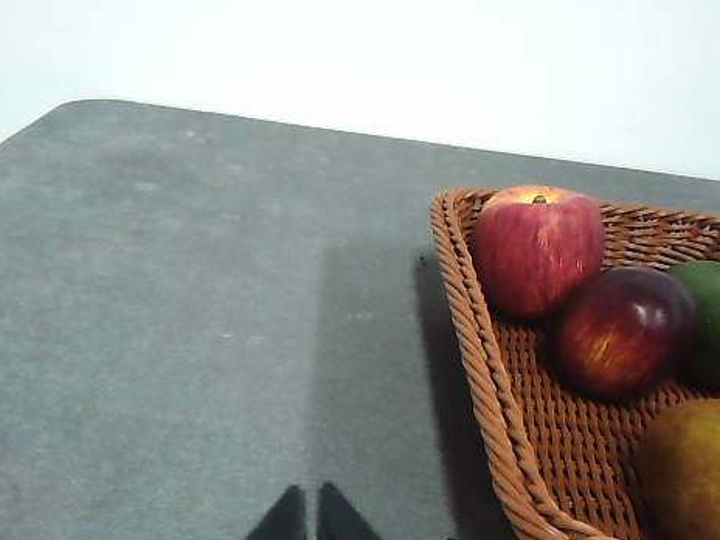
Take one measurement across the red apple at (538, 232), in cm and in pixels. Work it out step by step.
Physical size ~ 7.0 cm
Opposite edges: (538, 186), (538, 315)
Size in the image = 315 - 186 = 129 px
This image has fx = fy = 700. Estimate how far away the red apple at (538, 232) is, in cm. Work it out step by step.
Distance = focal length * physical size / size in the image = 700 * 7.0 / 129 = 38.0 cm
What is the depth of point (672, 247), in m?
0.434
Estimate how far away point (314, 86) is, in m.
0.683
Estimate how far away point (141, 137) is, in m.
0.625
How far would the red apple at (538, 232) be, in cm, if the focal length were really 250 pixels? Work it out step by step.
Distance = focal length * physical size / size in the image = 250 * 7.0 / 129 = 13.6 cm
